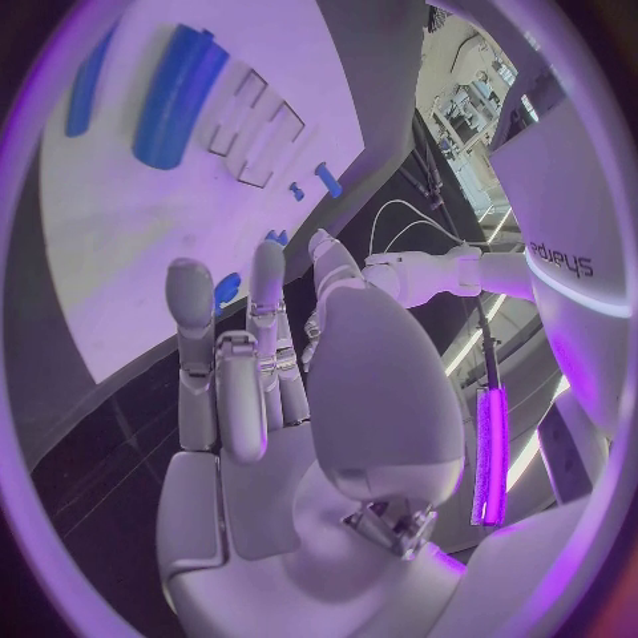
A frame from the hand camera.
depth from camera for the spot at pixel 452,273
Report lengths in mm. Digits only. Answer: 362
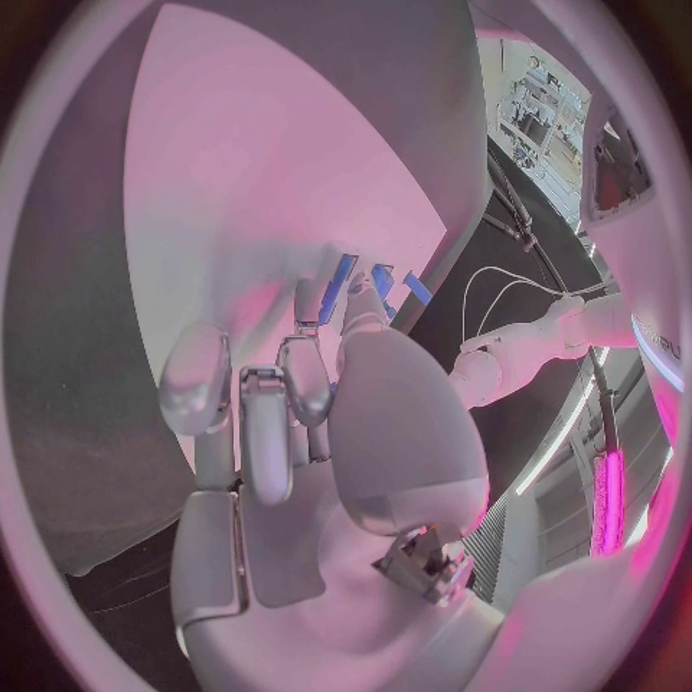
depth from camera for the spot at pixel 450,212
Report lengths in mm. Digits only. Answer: 255
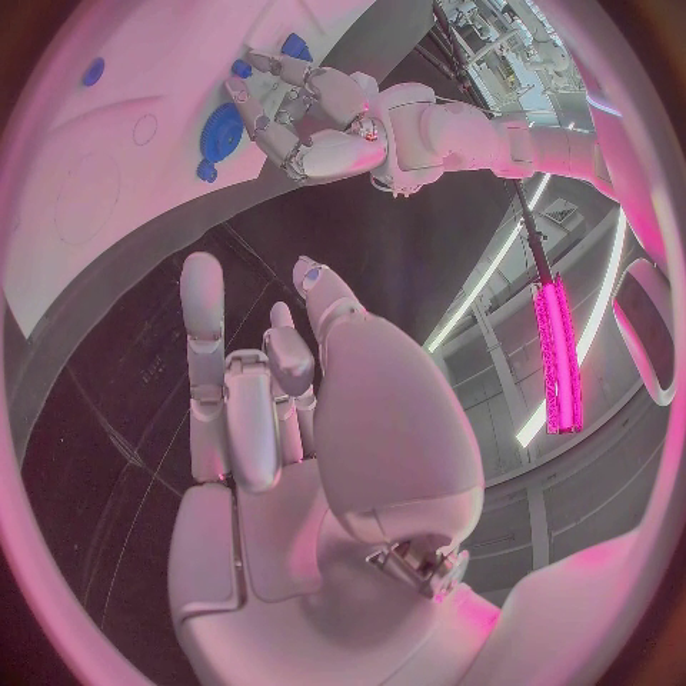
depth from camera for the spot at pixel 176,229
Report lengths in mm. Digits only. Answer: 191
